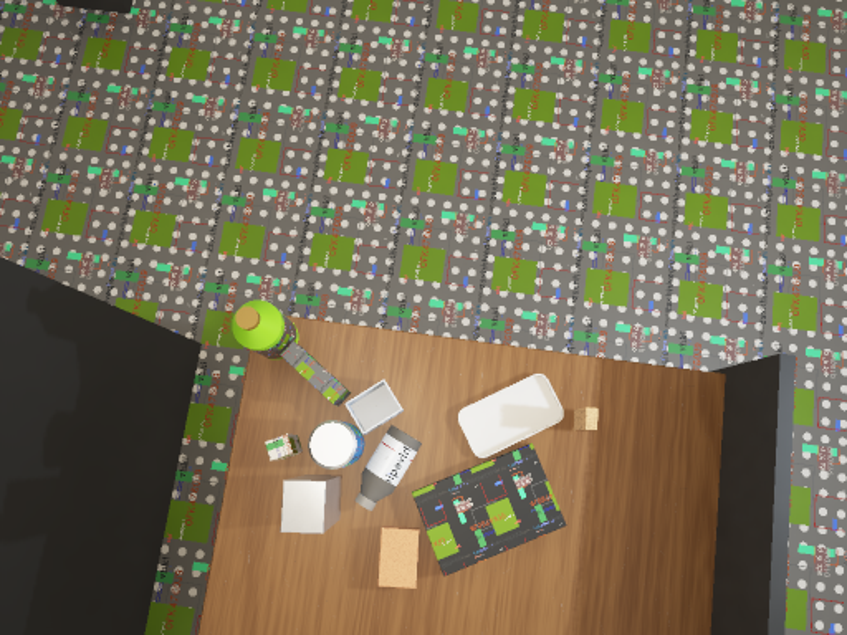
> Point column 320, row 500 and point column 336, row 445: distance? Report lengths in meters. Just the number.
0.082
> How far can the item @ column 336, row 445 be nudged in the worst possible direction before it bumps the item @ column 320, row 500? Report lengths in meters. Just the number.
0.013
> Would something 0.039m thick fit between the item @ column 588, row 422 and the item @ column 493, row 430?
nope
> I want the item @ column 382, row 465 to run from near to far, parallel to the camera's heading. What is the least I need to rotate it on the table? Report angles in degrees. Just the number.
35
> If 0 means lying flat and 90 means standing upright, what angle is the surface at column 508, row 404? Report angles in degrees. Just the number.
0
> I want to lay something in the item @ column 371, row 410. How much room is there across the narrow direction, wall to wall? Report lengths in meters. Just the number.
0.048
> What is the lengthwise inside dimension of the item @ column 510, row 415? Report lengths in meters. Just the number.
0.147
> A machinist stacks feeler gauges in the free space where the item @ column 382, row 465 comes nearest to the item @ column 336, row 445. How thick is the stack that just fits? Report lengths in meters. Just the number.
0.016
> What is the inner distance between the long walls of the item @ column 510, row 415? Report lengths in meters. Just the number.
0.076
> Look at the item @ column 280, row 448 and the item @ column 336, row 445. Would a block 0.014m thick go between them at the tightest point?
yep
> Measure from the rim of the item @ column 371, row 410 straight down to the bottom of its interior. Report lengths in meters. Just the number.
0.045
